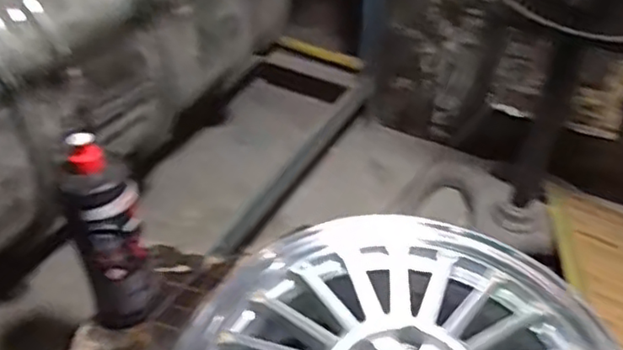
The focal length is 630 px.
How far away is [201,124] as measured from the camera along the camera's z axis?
4.442 feet

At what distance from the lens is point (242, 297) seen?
2.065 ft

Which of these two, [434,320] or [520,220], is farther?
[520,220]

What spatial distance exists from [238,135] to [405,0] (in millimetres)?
459

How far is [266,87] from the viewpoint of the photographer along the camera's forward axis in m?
1.395

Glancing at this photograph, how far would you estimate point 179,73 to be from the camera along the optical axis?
1.021 meters

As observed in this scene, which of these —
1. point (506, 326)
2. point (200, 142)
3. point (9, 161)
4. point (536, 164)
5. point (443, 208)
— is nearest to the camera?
point (506, 326)

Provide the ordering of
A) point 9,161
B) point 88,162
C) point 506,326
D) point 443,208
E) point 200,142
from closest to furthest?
point 506,326, point 88,162, point 9,161, point 443,208, point 200,142

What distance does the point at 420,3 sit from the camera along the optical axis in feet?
3.896

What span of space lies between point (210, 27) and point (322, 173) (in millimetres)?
364

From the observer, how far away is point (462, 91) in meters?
1.253

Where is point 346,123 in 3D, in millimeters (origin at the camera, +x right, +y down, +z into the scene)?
(74, -107, 1303)

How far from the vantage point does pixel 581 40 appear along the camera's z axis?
0.915 meters

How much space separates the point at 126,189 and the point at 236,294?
0.586 feet

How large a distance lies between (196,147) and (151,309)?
0.593 m

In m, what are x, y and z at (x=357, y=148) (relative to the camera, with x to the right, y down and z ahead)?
(0.094, -0.054, 1.276)

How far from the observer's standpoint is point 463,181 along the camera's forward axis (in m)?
1.249

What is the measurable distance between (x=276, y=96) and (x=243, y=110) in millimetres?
81

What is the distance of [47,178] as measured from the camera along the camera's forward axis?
33.92 inches

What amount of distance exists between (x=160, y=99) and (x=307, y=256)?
0.468 metres

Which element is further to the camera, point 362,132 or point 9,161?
point 362,132

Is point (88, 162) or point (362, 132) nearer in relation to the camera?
point (88, 162)

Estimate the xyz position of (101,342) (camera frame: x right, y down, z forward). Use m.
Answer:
(-0.258, 0.206, 0.792)
